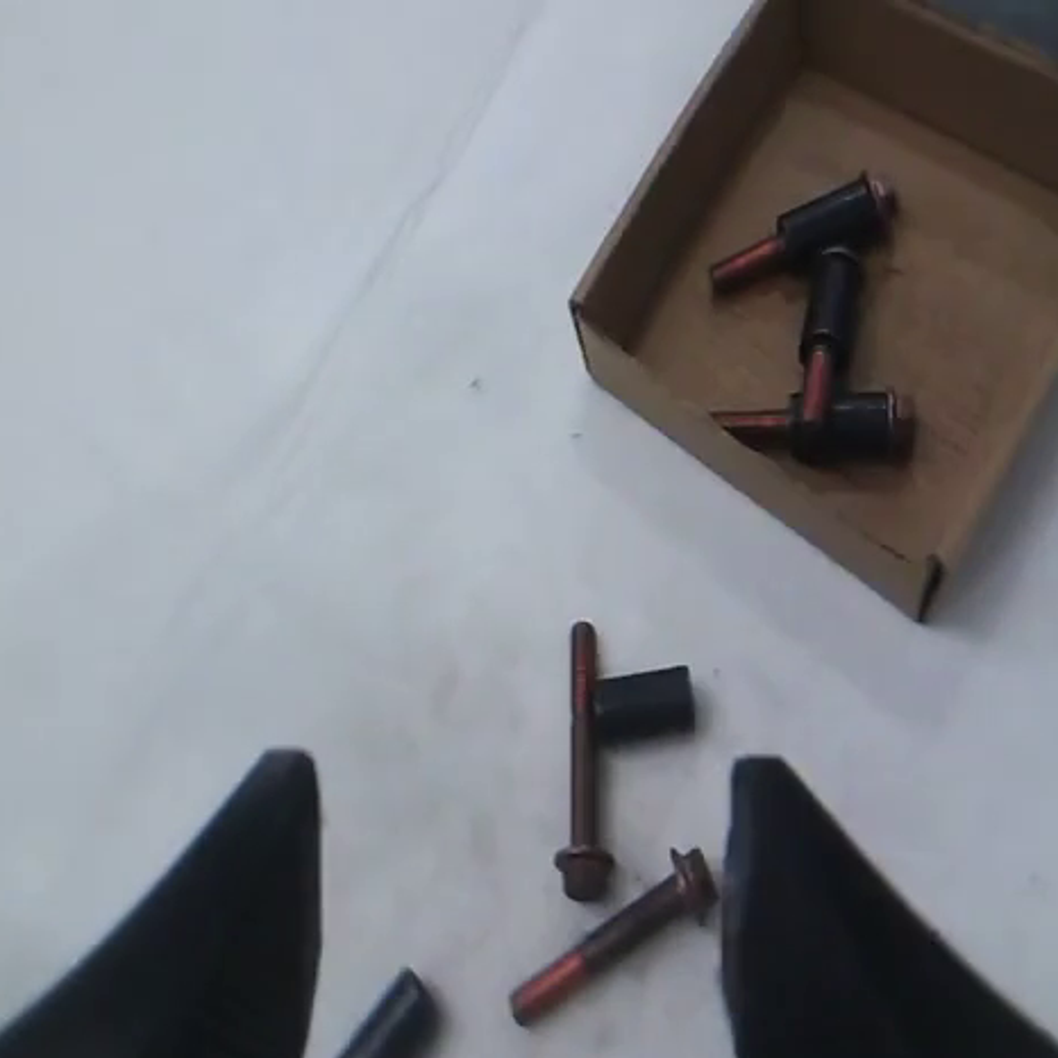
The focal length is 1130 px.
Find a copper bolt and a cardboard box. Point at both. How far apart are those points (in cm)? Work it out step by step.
Copper bolt: at (691, 891), depth ~ 32.0 cm
Cardboard box: at (1022, 164), depth ~ 37.9 cm
Difference across the image ~ 25.1 cm
Depth difference = 37.9 - 32.0 = 5.9 cm
Total distance = sqrt(difference across the image**2 + depth difference**2) = sqrt(25.1**2 + 5.9**2) = 25.8 cm
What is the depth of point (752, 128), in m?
0.416
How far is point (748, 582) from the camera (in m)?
0.354
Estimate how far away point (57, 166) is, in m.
0.501
